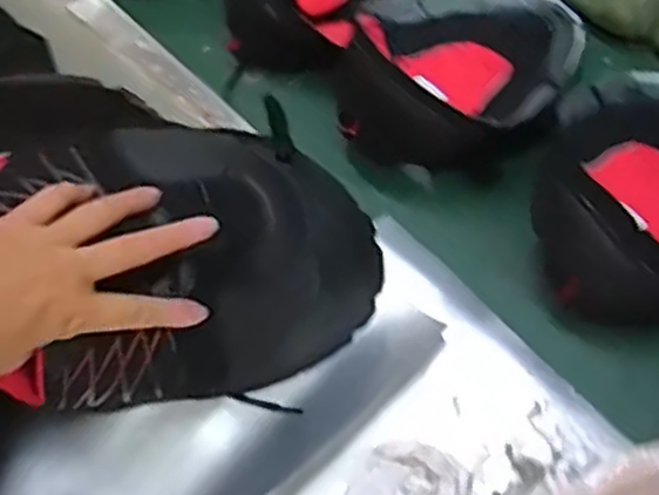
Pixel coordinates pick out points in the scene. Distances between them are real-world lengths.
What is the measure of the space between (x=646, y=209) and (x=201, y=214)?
1.112 feet

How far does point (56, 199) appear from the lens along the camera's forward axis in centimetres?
49.2

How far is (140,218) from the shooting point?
1.682 feet

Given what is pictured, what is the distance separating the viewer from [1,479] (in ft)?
1.84

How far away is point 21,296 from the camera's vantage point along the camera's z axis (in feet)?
1.48

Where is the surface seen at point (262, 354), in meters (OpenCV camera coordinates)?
(-0.044, 0.071, 0.553)

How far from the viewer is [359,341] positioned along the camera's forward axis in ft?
1.95

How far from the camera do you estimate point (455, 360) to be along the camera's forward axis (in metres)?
0.58

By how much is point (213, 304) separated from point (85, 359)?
0.08m

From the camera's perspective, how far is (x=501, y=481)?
21.12 inches

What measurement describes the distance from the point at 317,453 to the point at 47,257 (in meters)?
0.20

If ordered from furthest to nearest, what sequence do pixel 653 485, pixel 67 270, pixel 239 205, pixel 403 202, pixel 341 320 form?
pixel 403 202, pixel 341 320, pixel 239 205, pixel 67 270, pixel 653 485

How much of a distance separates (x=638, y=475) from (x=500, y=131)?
0.33 metres

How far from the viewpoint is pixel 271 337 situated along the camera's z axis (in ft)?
1.81

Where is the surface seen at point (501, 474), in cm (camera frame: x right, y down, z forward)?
(11.3, 14.9, 53.9)

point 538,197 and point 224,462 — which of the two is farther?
point 538,197

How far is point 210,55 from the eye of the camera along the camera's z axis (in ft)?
2.56

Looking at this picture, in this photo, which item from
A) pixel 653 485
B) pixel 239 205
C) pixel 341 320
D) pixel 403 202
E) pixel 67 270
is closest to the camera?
pixel 653 485

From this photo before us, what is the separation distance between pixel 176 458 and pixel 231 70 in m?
0.36

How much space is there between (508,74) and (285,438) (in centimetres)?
36.9

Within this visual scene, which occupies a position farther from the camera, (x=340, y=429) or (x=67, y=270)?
(x=340, y=429)

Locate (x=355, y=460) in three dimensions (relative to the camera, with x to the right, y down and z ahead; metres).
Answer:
(0.018, 0.142, 0.553)

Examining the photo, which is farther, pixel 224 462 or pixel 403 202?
pixel 403 202
